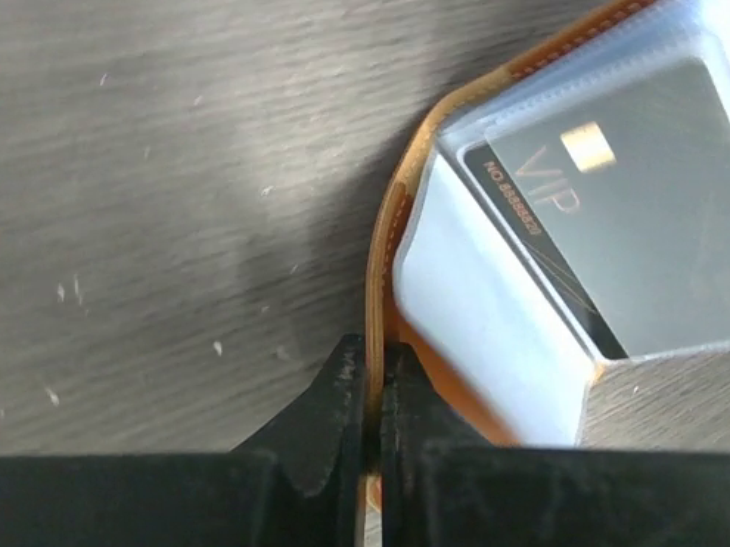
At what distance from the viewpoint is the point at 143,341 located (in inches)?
5.37

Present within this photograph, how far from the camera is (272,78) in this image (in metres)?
0.14

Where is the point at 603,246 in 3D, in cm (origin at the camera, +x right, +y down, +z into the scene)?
(5.9, -0.7, 15.6)

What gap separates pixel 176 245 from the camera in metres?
0.14

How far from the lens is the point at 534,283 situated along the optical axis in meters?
0.17

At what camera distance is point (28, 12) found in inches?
4.47

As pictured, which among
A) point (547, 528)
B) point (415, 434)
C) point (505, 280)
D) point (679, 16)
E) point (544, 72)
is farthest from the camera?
point (505, 280)

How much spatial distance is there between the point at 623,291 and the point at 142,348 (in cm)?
11.8

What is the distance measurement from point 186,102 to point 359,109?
0.125ft

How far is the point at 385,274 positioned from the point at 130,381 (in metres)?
0.06

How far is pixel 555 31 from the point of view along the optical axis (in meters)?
0.16

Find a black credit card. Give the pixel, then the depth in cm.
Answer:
(642,201), 14.3 cm

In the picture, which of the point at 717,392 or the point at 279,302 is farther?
the point at 717,392

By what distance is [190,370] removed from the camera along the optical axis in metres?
0.14

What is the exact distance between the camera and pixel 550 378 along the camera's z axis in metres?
0.17

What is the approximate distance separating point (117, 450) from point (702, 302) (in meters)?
0.14

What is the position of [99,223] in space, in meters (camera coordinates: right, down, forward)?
(-0.052, -0.010, 0.127)

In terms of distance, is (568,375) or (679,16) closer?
(679,16)
